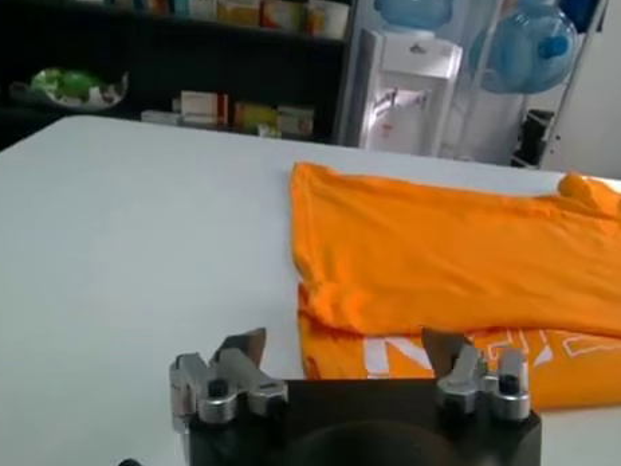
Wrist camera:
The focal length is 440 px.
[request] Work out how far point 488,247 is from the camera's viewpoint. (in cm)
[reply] 41 cm
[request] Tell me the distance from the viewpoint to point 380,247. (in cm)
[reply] 39 cm
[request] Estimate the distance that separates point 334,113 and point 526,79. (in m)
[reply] 0.70 m
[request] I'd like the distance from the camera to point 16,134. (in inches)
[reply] 74 in
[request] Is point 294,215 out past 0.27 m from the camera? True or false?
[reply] true
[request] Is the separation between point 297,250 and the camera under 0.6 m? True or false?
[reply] true
